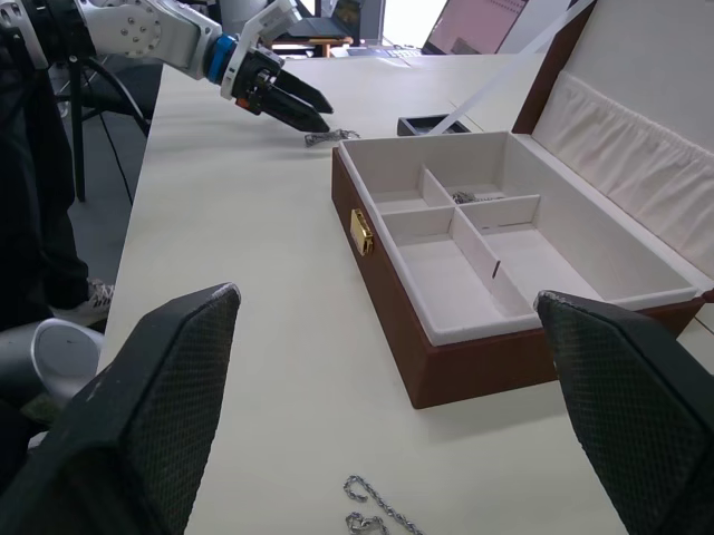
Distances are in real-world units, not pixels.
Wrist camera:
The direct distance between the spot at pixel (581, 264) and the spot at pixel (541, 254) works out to 1.2 inches.
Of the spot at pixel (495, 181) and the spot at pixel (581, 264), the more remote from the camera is the spot at pixel (495, 181).
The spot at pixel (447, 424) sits 9.3 inches from the camera.
